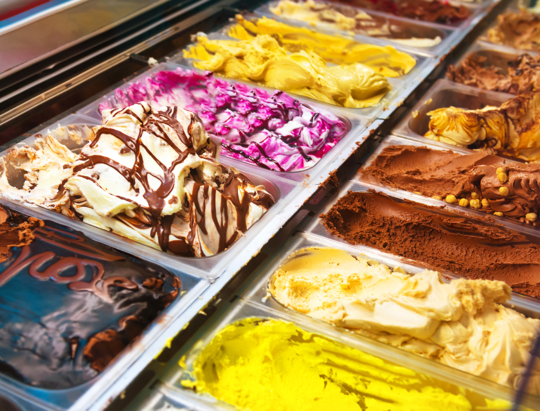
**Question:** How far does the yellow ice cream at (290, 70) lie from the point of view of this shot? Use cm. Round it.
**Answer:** Approximately 83 cm.

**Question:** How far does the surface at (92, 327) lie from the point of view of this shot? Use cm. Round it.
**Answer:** Approximately 52 cm.

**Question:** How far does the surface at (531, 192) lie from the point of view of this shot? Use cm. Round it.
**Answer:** Approximately 65 cm.

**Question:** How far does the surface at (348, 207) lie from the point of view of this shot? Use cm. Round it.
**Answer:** Approximately 68 cm.

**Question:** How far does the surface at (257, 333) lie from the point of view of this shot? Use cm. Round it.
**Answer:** Approximately 56 cm.

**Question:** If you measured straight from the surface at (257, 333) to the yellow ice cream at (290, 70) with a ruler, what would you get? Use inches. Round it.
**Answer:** Approximately 16 in.

